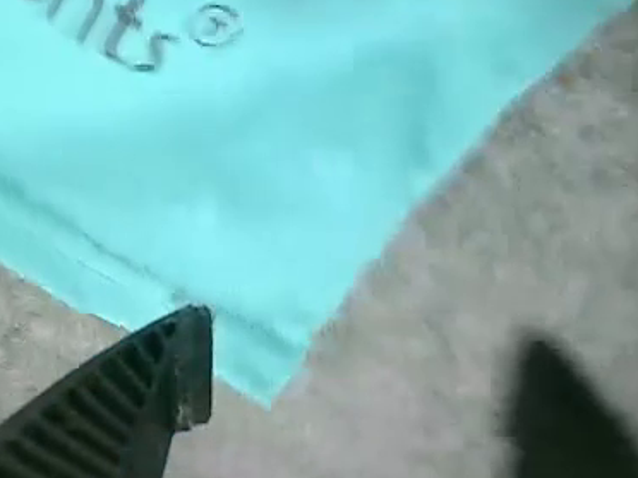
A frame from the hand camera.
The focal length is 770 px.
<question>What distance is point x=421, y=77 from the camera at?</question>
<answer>Point x=421, y=77 sits about 20.2 cm away.</answer>
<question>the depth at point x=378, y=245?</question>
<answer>Maybe 22.3 cm.</answer>
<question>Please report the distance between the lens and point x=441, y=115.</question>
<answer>Somewhere near 20.7 cm.</answer>
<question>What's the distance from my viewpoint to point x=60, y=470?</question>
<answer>Depth: 9.1 cm.</answer>
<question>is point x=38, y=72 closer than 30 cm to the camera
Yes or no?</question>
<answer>yes</answer>
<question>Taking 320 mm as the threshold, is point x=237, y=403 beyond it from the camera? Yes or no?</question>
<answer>no</answer>
